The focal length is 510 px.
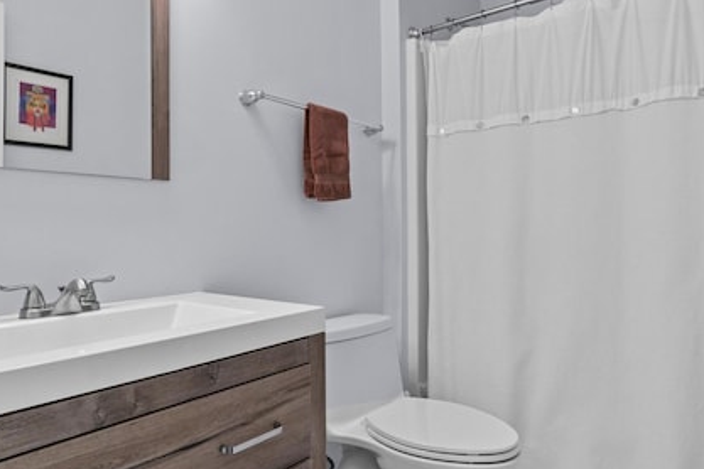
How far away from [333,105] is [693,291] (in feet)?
4.44

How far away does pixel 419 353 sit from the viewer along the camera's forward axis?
83.1 inches

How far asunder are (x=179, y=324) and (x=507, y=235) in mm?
1160

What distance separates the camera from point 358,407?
166 cm

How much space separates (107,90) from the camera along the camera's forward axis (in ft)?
4.28

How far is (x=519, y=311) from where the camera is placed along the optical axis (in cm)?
180

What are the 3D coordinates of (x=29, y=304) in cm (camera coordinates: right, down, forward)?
(-66, 15, 108)

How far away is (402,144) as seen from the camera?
2125mm

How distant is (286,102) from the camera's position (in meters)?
1.63

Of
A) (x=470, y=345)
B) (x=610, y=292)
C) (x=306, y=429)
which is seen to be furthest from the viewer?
(x=470, y=345)

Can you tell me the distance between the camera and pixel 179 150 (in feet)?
4.73

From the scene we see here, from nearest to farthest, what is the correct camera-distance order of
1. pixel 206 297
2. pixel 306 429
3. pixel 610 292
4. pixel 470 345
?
pixel 306 429
pixel 206 297
pixel 610 292
pixel 470 345

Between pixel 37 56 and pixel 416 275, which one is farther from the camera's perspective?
pixel 416 275

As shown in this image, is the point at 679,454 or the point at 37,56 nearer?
the point at 37,56

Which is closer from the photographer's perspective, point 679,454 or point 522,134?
point 679,454

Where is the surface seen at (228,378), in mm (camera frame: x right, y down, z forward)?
(-219, 260, 917)

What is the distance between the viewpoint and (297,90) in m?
1.78

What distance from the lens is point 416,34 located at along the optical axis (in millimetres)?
2102

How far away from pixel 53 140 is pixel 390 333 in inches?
46.6

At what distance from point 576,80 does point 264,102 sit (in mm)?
1040

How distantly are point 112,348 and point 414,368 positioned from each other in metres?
1.50

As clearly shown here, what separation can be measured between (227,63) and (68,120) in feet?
1.64

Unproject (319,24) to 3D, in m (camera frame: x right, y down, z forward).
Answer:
(-0.11, -0.76, 1.88)
